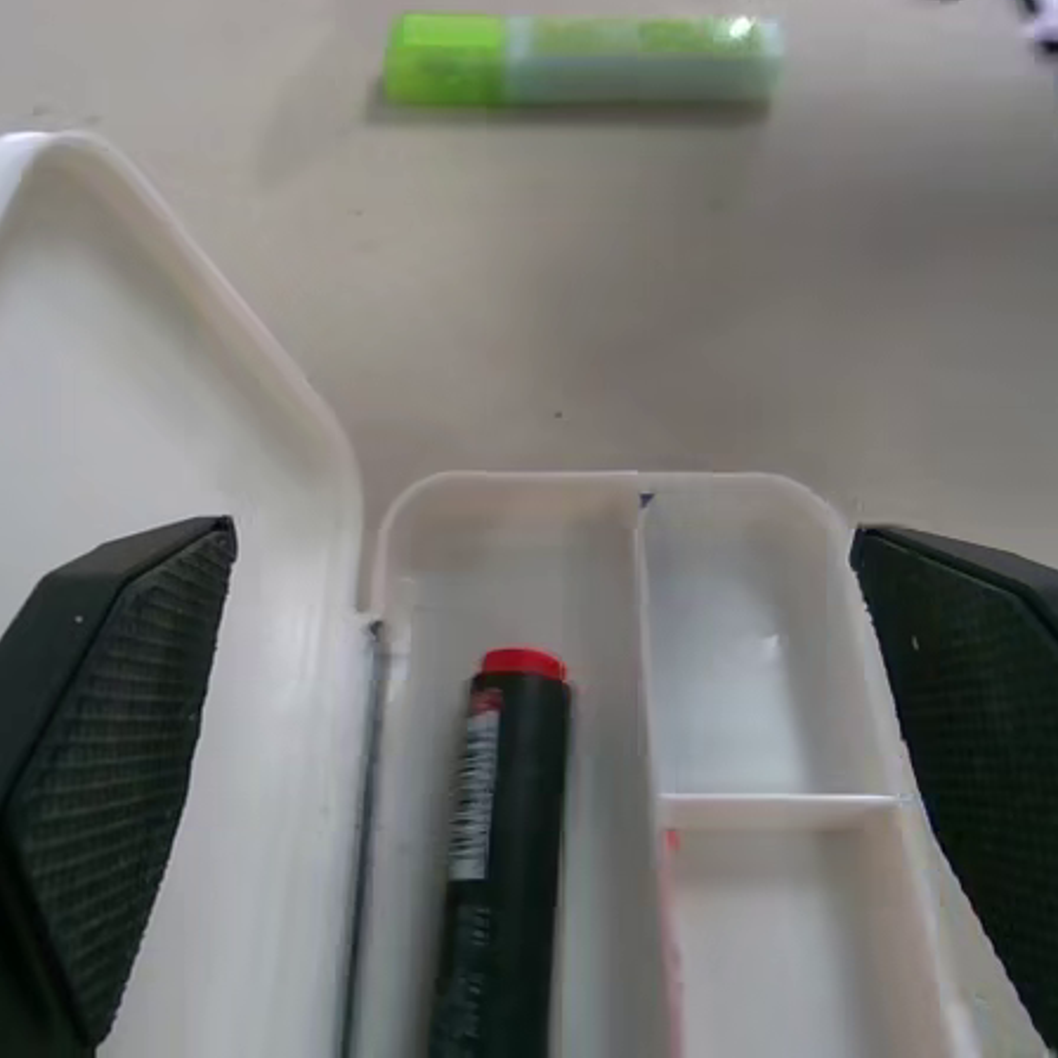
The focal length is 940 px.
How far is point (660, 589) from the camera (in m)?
0.18
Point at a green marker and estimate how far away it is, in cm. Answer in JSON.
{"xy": [579, 60], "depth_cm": 27.3}
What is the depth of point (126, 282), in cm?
13.9
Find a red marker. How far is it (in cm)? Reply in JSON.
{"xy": [504, 858], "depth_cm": 15.3}
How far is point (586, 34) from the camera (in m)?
0.27
